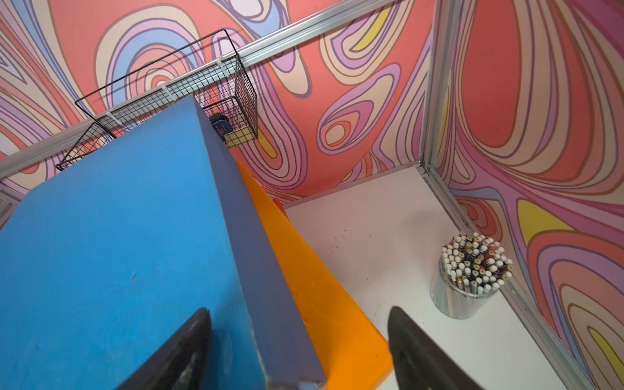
Q1. how far away is the orange box from the camera in this shot
Measure in millimetres. Answer in a sentence.
A1. It's roughly 201 millimeters from the lens.

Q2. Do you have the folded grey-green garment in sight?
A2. nope

